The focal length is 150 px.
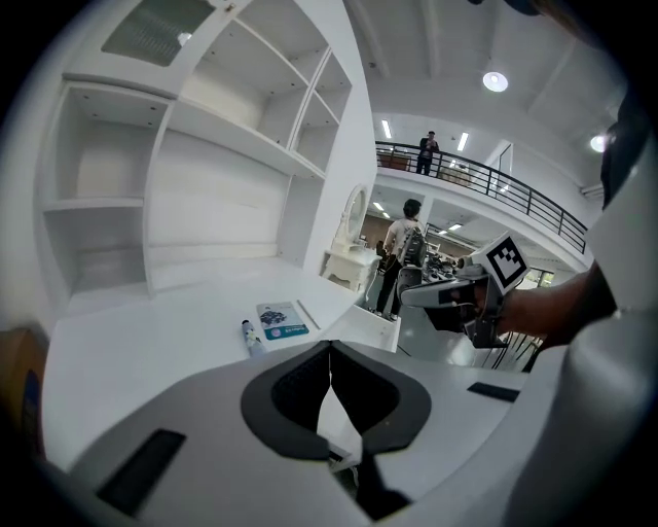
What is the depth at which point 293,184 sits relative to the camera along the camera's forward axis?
2.782 feet

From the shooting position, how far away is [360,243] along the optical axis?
2.17 meters

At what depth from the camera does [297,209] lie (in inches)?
33.75

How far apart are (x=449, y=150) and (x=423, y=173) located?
57.48 inches

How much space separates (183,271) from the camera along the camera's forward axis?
45.0 centimetres

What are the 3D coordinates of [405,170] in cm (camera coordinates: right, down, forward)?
(208.5, -255.2, 354.3)

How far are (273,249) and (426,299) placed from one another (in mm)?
896

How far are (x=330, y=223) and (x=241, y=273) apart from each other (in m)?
1.06

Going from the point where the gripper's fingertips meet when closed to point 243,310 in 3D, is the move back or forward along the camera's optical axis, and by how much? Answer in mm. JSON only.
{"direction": "forward", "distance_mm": 290}

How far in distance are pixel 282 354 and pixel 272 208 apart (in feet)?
2.92

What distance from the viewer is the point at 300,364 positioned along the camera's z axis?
7.3 centimetres

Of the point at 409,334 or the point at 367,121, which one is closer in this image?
the point at 367,121

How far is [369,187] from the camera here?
2.11 meters

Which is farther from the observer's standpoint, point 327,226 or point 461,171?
point 461,171

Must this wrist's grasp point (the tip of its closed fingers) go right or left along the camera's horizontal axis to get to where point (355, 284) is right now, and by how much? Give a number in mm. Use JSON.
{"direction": "right", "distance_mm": 266}

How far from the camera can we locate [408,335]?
1942 millimetres

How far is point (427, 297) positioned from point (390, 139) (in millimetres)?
5859

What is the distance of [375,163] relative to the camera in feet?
6.50

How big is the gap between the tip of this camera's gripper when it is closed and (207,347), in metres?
0.31

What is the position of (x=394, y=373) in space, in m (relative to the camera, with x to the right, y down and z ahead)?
(0.032, 0.051, 0.062)

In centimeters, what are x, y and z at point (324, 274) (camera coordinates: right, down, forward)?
(-3.8, 9.8, 169.0)

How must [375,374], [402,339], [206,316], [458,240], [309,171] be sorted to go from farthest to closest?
[458,240] > [402,339] > [309,171] > [206,316] > [375,374]

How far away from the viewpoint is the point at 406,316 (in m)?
2.48

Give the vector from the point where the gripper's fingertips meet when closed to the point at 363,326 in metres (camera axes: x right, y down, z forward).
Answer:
(0.162, 0.240, 0.594)

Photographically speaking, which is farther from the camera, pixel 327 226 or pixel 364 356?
pixel 327 226

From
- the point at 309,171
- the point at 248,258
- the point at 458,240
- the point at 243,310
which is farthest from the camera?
the point at 458,240

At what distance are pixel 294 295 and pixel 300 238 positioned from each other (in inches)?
16.27
